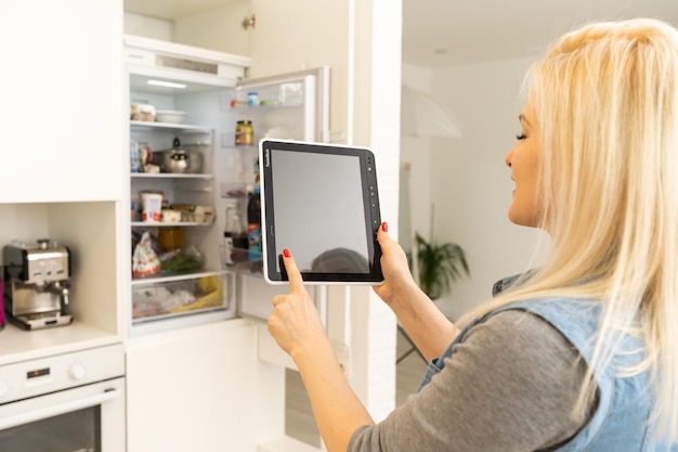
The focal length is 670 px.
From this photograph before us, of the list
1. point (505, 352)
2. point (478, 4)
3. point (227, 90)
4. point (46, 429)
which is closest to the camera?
point (505, 352)

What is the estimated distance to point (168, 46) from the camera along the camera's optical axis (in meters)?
2.35

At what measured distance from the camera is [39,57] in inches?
79.0

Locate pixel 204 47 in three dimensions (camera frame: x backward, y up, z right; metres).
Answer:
(-2.89, 0.77, -0.58)

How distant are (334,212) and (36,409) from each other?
1.22 m

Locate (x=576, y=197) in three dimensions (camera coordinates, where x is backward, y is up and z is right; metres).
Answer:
(-0.78, 0.03, 0.28)

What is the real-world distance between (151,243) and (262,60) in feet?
2.73

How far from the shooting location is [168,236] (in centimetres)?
277

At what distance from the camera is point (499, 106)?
19.3 feet

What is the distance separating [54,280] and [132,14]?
1202 millimetres

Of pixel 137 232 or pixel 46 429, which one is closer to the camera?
pixel 46 429

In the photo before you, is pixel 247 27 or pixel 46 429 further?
pixel 247 27

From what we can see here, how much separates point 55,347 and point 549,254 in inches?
67.7

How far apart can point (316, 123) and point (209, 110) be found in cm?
63

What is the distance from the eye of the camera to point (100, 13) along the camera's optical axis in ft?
6.98

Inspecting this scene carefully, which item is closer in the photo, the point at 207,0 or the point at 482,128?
the point at 207,0

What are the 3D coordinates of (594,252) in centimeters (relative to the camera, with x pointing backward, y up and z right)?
(-76, -3, 29)

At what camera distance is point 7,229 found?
249cm

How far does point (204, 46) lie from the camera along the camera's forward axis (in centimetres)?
289

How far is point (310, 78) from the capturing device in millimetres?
2268

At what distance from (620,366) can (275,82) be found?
186cm

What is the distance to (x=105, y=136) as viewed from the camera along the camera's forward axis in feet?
7.11

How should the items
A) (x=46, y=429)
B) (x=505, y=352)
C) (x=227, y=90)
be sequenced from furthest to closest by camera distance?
1. (x=227, y=90)
2. (x=46, y=429)
3. (x=505, y=352)
